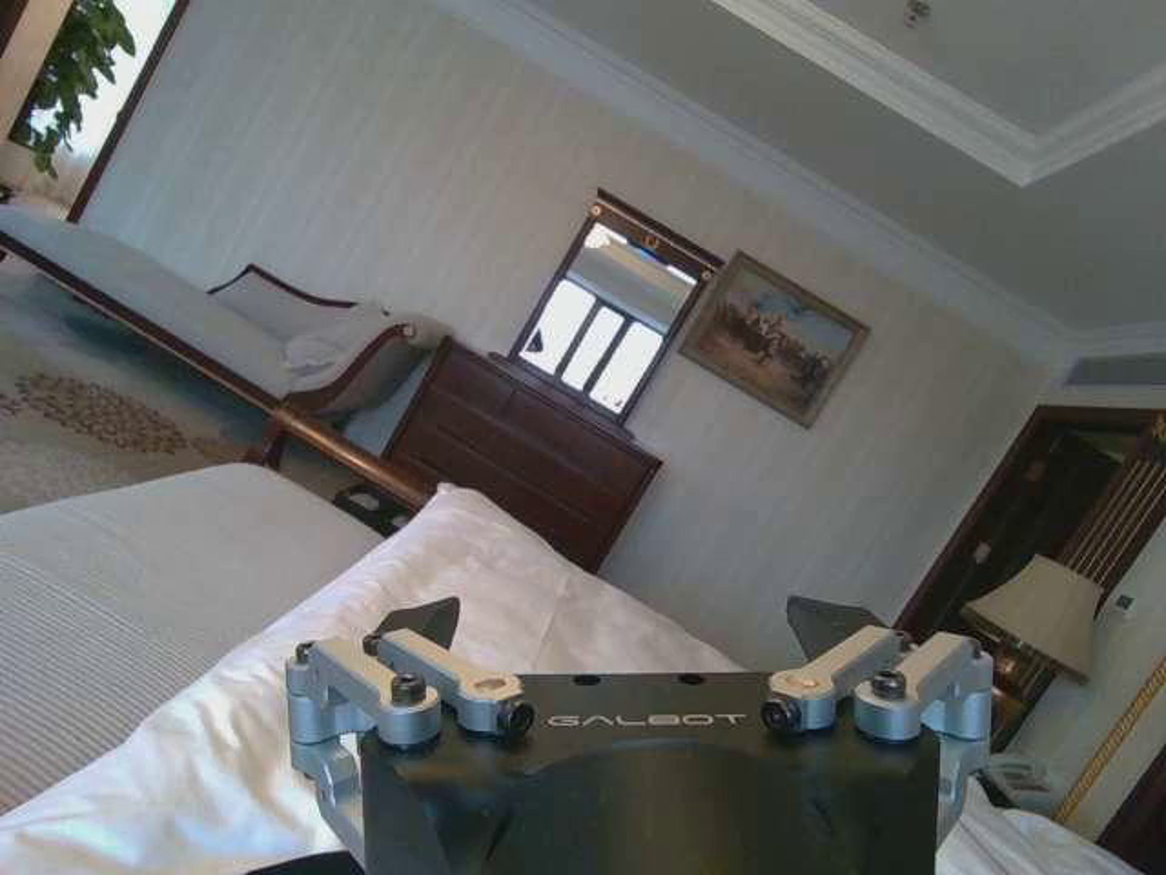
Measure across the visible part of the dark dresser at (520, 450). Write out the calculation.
Physical span ≈ 110.8 cm
Edge pixels: (418, 394), (630, 511)
Span in the image = sqrt((630 - 418)^2 + (511 - 394)^2) = 242 px
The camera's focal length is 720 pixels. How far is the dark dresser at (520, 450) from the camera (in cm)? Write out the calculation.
Distance from the camera = focal length * physical span / span in the image = 720 * 110.8 / 242 = 329.7 cm
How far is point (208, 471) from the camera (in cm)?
157.1
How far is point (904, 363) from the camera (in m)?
3.661
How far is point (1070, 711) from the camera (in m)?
2.427
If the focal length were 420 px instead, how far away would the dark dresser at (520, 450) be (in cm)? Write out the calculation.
Distance from the camera = focal length * physical span / span in the image = 420 * 110.8 / 242 = 192.3 cm
